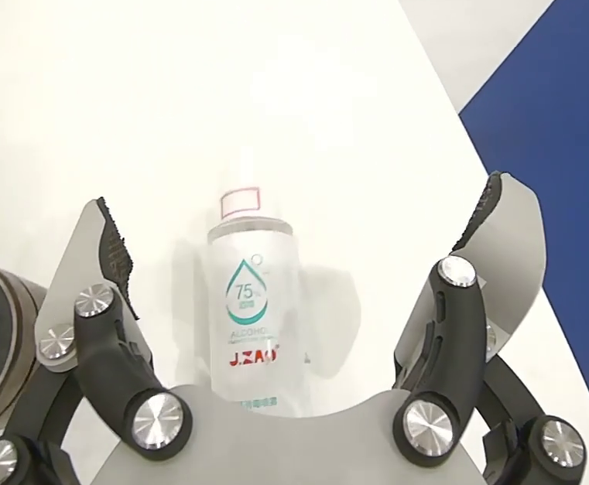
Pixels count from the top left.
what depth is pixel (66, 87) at About 8 inches
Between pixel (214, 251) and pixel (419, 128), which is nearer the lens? Pixel (214, 251)
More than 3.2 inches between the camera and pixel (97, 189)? Yes
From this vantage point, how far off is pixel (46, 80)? About 8 inches
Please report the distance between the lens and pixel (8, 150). About 8 inches
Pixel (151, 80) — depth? About 9 inches
